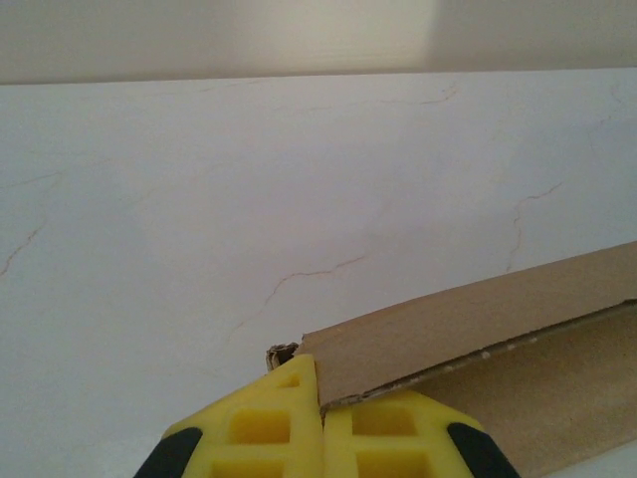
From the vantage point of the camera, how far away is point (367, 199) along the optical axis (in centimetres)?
36.5

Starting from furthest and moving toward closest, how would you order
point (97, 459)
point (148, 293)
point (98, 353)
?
point (148, 293), point (98, 353), point (97, 459)

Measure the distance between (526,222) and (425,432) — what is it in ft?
1.145

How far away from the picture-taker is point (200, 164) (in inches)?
14.91

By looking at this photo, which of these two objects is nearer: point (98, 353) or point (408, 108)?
point (98, 353)

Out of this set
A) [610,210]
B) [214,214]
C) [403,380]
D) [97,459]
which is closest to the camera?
[403,380]

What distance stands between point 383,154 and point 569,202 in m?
0.188

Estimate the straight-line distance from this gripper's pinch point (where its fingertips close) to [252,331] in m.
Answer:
0.195

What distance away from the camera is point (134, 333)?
27.3 centimetres

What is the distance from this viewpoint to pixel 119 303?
0.286 metres

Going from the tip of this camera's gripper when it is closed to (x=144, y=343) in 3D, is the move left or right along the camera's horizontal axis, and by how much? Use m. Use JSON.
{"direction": "left", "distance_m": 0.122}

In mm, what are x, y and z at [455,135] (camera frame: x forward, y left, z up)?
(433, -151, 114)

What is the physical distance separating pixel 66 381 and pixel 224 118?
0.952ft

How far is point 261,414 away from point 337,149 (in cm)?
35.7

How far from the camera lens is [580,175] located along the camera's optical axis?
1.330ft

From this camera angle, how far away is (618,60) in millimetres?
579

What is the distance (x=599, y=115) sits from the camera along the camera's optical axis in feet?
1.567

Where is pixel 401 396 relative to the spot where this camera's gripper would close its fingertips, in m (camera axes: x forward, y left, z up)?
(-0.020, -0.014, 0.005)

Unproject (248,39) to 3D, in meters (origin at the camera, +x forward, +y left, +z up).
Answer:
(0.453, 0.082, 0.232)

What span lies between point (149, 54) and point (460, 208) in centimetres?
38.2

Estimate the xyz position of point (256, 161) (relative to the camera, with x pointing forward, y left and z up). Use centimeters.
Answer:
(38.7, 6.2, 7.5)

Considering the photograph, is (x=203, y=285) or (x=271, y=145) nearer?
(x=203, y=285)

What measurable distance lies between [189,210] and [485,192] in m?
0.279

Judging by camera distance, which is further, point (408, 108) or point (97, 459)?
point (408, 108)

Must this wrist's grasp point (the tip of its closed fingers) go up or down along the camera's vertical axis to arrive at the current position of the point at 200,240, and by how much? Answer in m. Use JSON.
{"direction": "up", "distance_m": 0.033}

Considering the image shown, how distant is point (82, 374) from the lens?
0.831 feet

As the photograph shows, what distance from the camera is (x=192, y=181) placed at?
365 mm
